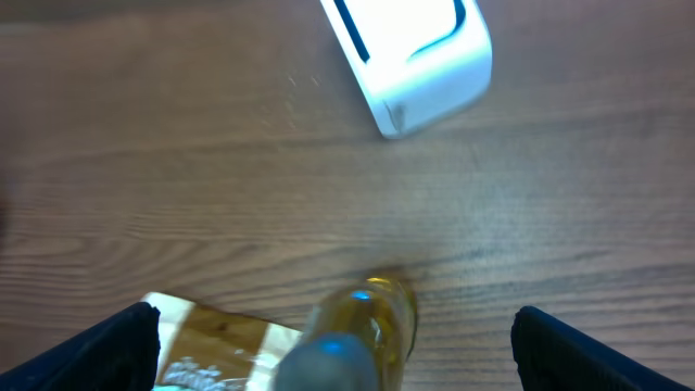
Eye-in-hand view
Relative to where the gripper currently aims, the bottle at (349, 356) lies 0 cm to the right and 2 cm down.
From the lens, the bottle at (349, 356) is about 11 cm away.
